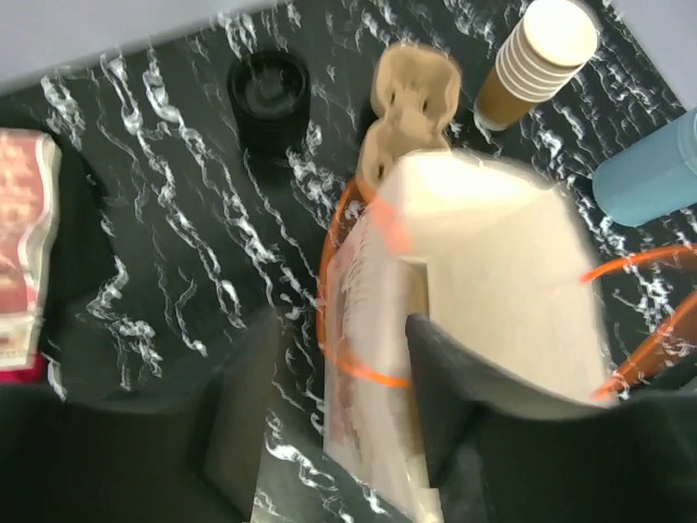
Measure how much further back pixel (571, 194) is relative to the takeout coffee at pixel (267, 92). Roughly is fine.
Answer: 132 mm
More than 900 mm between the camera and pixel (32, 213)? (yes/no)
Answer: no
Please report the distance between the lens and pixel (27, 372). Roughly is fine.
Answer: 418 mm
How much distance separates the camera from pixel (325, 44)? Roughly is fine.
Answer: 588 mm
closer to camera: pixel (231, 169) or pixel (221, 478)?
Answer: pixel (221, 478)
Could you estimate how far pixel (618, 37) is from the camera? Roughly is fine.
Answer: 689 mm
Let me check the distance from the takeout coffee at pixel (267, 92) to pixel (618, 37). Roughly is fine.
Answer: 602 mm
